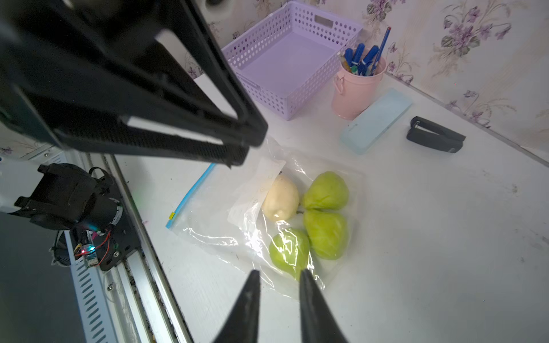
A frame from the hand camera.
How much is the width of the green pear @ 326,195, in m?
Roughly 0.075 m.
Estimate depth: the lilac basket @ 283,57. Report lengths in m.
Roughly 0.609 m.
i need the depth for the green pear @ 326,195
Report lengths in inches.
Roughly 13.3 in.
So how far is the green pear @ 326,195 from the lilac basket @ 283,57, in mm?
Roughly 467 mm.
